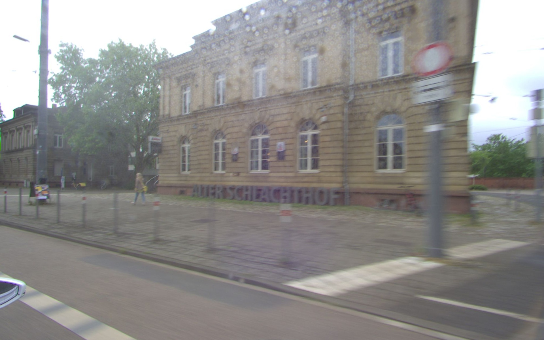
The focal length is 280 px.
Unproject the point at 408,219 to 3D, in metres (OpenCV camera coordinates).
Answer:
(5.01, 1.58, 10.22)

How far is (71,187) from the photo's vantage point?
1464 inches

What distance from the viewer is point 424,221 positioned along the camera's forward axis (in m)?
9.80

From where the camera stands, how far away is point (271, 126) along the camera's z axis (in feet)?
53.2

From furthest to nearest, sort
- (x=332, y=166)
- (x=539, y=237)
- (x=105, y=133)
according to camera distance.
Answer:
(x=105, y=133), (x=332, y=166), (x=539, y=237)

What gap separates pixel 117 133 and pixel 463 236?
3942cm

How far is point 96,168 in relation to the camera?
44.0m

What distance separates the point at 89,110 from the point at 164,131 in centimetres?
1714

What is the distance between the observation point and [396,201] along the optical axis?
41.9ft

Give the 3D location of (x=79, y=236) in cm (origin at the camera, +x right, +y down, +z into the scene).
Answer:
(-513, 157, 740)

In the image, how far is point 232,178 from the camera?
1782 cm

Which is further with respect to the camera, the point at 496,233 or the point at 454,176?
the point at 454,176

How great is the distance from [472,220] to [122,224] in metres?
12.4

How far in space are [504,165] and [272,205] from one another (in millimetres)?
55790

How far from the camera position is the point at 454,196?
11.5m

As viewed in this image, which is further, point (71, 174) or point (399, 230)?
point (71, 174)

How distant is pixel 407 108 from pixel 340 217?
6.18m

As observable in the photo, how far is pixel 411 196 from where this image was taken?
11.1 m

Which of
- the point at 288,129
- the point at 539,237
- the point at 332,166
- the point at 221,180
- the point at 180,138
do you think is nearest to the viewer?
the point at 539,237

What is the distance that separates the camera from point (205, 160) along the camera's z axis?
19.2m

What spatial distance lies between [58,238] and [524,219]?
643 inches

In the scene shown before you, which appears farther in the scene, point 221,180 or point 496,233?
point 221,180

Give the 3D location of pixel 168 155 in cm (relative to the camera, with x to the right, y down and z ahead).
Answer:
(-834, -149, 2233)
